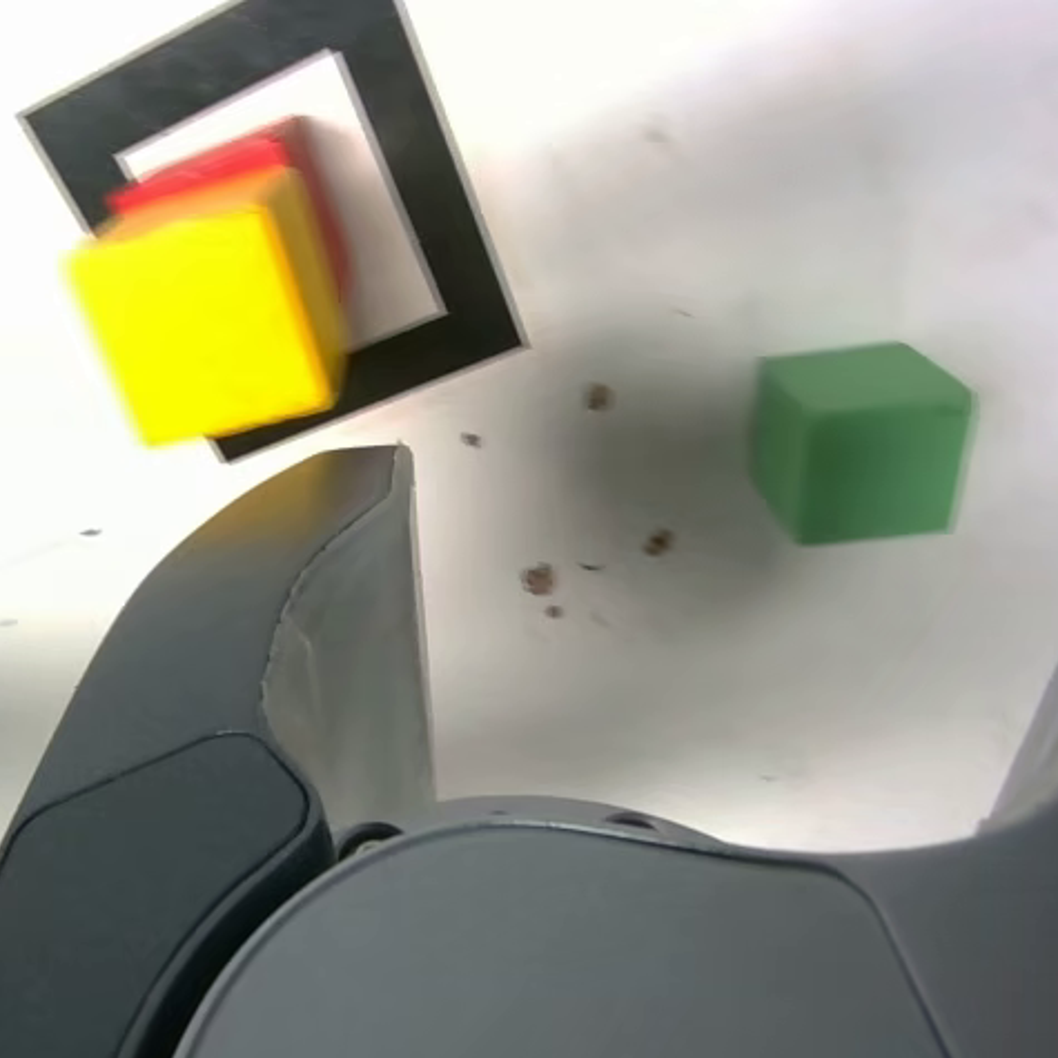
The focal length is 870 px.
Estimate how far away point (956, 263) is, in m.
0.231
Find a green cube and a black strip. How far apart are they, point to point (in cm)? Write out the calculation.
Green cube: at (863, 428), depth ≈ 21.1 cm
Black strip: at (248, 43), depth ≈ 20.7 cm
Gap across the image ≈ 17.6 cm
Depth gap = 21.1 - 20.7 = 0.4 cm
Total distance = sqrt(gap across the image^2 + depth gap^2) = sqrt(17.6^2 + 0.4^2) = 17.6 cm
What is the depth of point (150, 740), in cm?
7.6
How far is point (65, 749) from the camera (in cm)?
7.6
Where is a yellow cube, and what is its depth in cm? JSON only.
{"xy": [203, 290], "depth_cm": 15.5}
